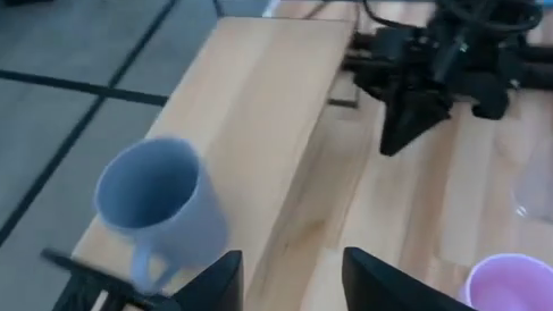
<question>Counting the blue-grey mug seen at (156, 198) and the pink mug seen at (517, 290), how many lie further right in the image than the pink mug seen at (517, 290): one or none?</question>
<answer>none</answer>
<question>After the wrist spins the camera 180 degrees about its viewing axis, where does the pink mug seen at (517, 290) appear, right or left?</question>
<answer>left</answer>
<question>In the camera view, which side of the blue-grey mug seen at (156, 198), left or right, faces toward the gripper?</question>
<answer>right</answer>
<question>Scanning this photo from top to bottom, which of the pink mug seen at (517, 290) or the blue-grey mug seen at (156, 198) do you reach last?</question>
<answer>the pink mug</answer>
